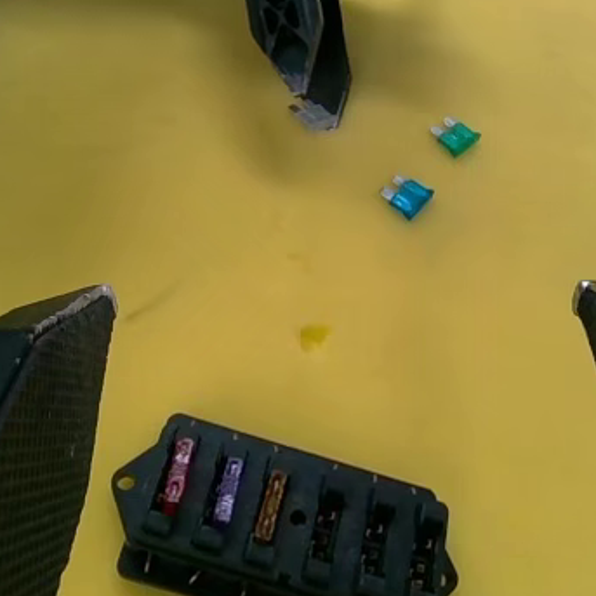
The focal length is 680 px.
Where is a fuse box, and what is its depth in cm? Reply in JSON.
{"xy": [282, 532], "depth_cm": 18.9}
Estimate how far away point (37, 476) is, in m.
0.07
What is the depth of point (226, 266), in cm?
25.8
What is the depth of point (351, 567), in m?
0.19
